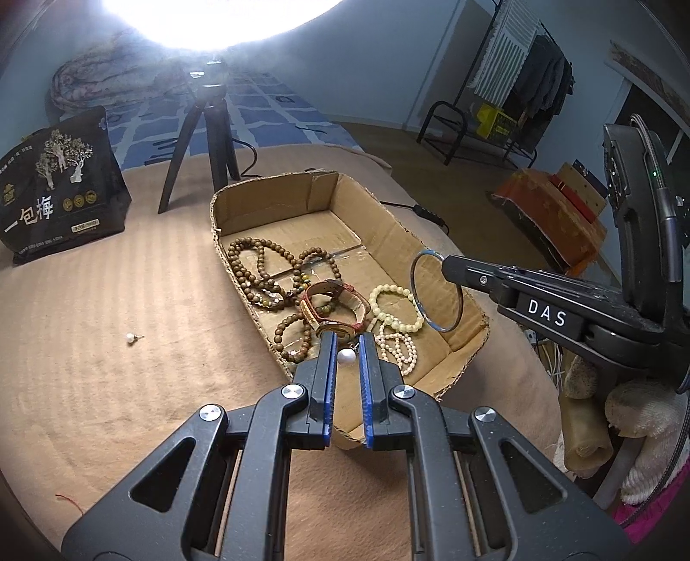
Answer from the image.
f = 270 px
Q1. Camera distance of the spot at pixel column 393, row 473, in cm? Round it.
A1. 17 cm

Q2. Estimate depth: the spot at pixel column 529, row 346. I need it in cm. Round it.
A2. 31 cm

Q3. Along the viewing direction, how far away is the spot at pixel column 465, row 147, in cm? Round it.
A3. 209 cm

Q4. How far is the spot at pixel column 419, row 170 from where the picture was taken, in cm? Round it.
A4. 142 cm

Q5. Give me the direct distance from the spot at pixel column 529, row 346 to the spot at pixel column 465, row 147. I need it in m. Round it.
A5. 2.34 m

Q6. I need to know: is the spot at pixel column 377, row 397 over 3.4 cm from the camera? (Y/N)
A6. Y

